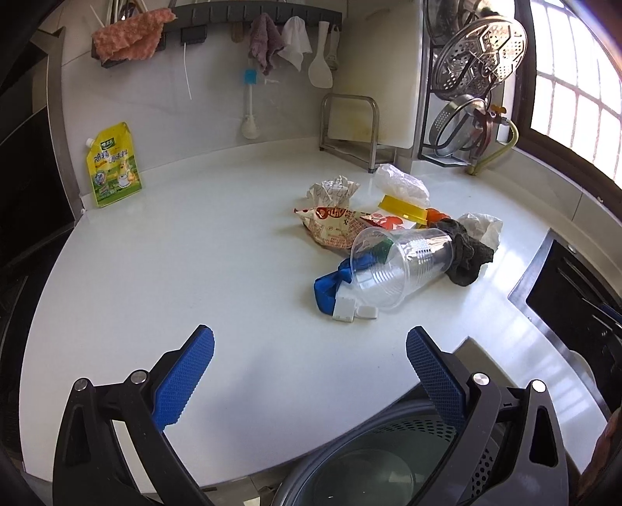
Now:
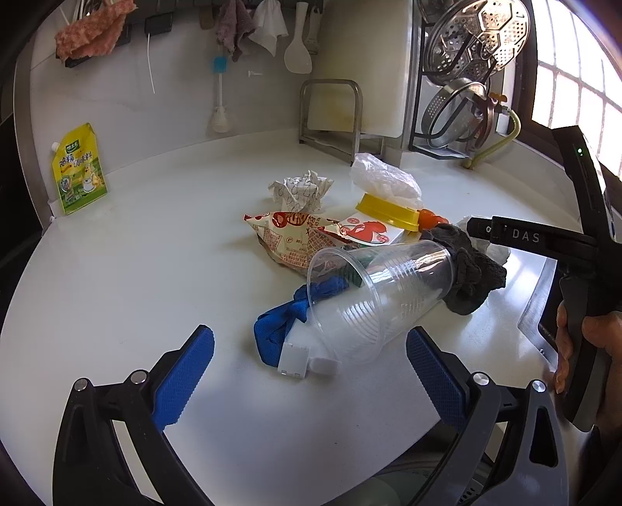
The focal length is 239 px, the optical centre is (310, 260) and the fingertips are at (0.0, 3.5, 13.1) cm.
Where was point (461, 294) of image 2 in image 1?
[460, 270]
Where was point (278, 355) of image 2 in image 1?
[333, 305]
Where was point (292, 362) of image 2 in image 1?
[344, 309]
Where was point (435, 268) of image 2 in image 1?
[440, 247]
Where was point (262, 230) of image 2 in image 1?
[308, 220]
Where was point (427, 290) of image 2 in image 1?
[434, 263]
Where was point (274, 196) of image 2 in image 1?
[313, 195]
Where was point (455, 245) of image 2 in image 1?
[455, 232]
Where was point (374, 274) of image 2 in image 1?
[403, 245]
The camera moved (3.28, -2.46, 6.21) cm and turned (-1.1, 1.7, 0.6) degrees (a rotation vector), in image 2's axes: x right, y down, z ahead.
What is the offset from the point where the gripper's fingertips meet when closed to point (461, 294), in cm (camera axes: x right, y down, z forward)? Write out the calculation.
In image 1: (460, 270)
Lens distortion: too large to triangulate
Depth ≈ 16.5 cm
Right of the camera ≈ 12.2 cm
Down from the camera ≈ 2.8 cm
From the fingertips = (right, down, depth) - fingertips = (12.2, 2.8, 16.5) - (0.0, 3.5, 13.1) = (12.2, -0.7, 3.4) cm
Would the fingertips close on that exact spot? no
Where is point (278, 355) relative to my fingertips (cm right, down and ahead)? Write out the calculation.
In image 1: (333, 305)
Lens distortion: too large to triangulate
Depth ≈ 13.8 cm
Right of the camera ≈ -2.0 cm
Down from the camera ≈ 5.9 cm
From the fingertips = (right, down, depth) - fingertips = (-2.0, 5.9, 13.8) - (0.0, 3.5, 13.1) = (-2.0, 2.4, 0.7) cm
Would the fingertips close on that exact spot? no
